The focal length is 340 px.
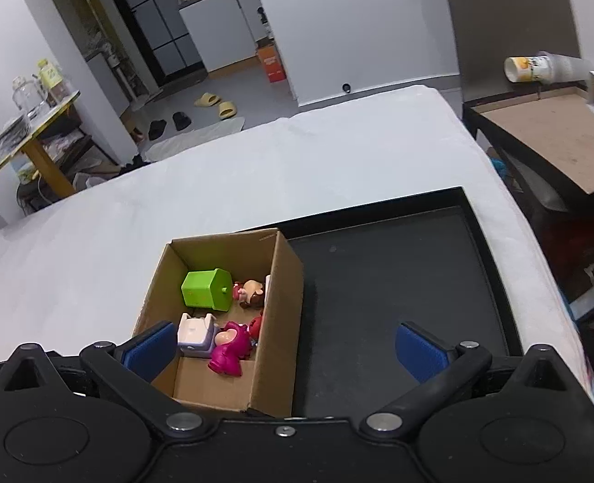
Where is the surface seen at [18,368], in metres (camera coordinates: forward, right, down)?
(0.063, -0.074, 0.034)

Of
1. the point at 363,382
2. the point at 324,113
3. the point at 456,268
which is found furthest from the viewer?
the point at 324,113

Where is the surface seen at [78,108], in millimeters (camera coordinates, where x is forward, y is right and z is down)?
(1494, -1197, -740)

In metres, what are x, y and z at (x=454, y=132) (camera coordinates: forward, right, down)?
(0.534, 0.279, -0.191)

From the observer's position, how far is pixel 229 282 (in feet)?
1.381

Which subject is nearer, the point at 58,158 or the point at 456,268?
the point at 456,268

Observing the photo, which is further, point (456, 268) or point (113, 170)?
point (113, 170)

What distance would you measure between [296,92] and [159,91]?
2.025 metres

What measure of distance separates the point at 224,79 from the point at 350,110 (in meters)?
2.135

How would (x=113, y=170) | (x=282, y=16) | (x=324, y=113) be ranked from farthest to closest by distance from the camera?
(x=113, y=170)
(x=282, y=16)
(x=324, y=113)

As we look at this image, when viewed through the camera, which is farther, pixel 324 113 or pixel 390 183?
pixel 324 113

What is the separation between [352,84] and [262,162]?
3.719ft

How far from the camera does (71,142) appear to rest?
1471 mm

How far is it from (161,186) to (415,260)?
1.883 feet

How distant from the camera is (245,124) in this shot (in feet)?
5.824

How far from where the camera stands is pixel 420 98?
63.1 centimetres

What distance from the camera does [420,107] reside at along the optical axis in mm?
611

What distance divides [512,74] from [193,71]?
3.032 metres

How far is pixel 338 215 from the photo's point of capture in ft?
1.454

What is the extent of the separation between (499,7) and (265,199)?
2.318 feet

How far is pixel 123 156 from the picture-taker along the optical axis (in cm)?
179.5

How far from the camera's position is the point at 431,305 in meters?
0.353

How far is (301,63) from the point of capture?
145.4 cm
